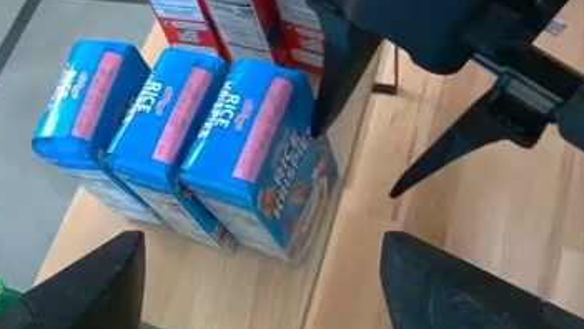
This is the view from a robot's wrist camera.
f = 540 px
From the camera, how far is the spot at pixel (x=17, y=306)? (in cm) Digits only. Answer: 6.7
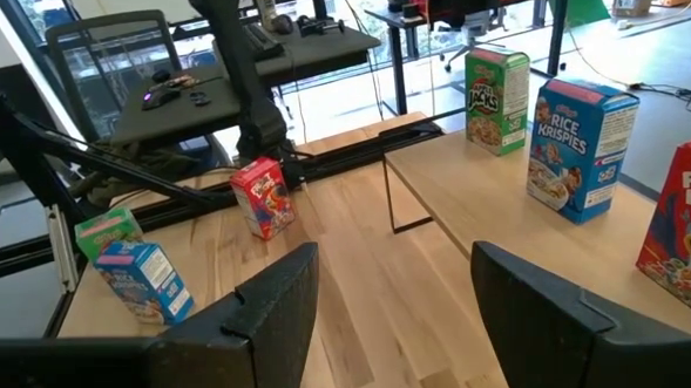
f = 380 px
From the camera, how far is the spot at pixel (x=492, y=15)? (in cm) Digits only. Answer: 340.0
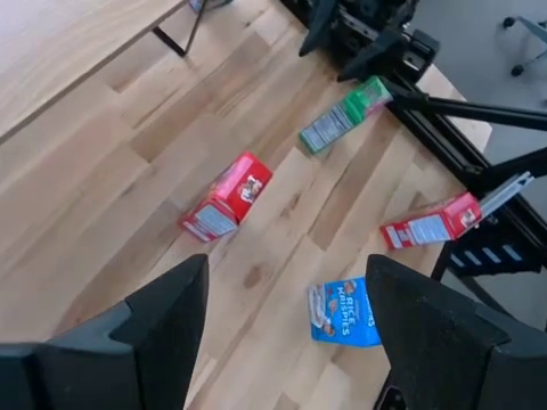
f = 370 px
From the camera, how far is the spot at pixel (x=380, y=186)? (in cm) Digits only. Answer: 62.6
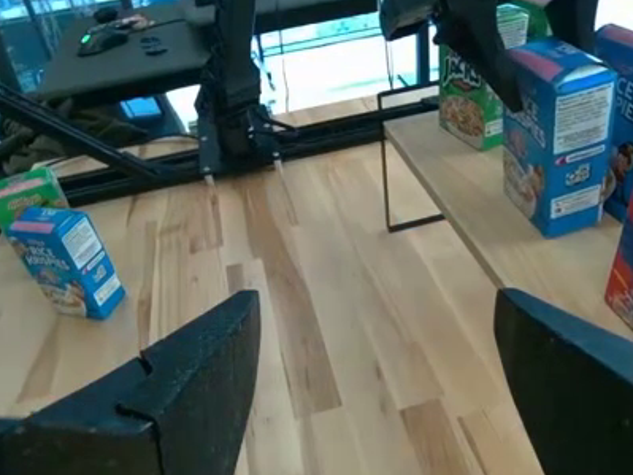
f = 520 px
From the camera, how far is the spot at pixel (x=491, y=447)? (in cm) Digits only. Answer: 40.8
